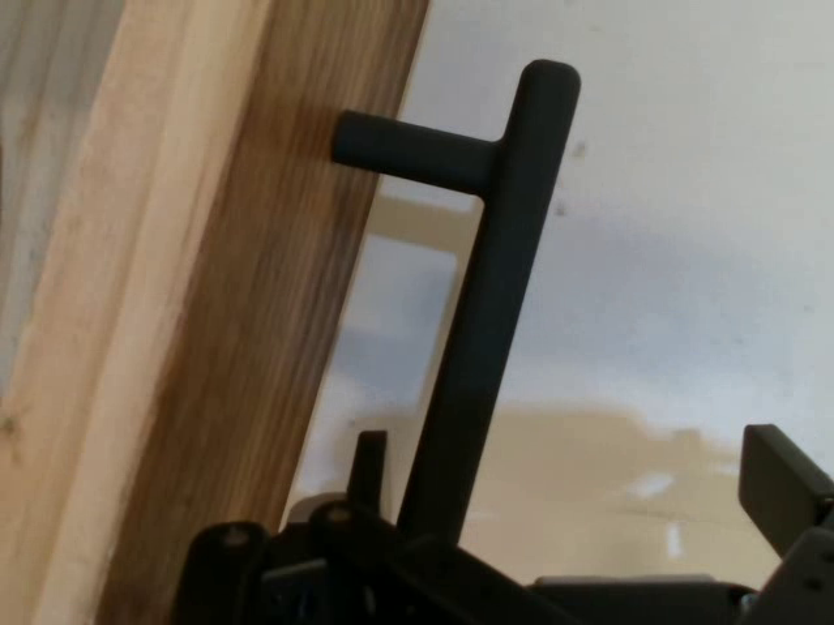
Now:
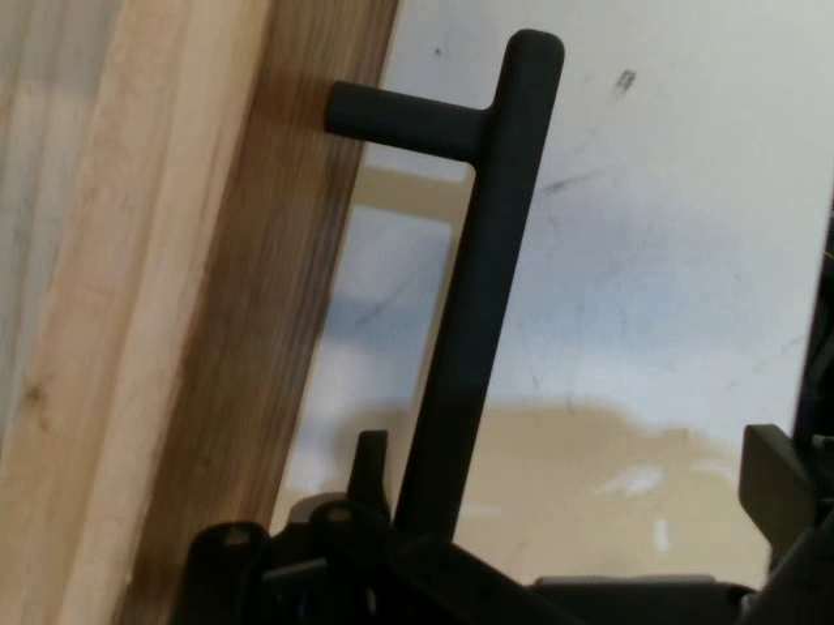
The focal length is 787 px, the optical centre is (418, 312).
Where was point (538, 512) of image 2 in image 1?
out of view
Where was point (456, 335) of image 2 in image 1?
moved
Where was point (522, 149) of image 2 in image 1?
moved
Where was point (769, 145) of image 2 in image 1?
out of view
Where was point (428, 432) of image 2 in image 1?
moved
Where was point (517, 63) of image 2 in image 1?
moved
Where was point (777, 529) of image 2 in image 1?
on the gripper
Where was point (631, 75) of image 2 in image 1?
out of view
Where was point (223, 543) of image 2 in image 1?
on the gripper
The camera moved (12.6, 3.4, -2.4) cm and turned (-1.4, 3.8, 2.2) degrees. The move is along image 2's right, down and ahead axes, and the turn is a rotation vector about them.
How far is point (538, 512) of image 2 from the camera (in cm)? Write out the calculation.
Same point in image 1: out of view, so can't triangulate
Estimated depth ≈ 25.2 cm
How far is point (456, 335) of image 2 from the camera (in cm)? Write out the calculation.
Same point in image 1: it moved, so can't triangulate
Estimated depth ≈ 16.3 cm
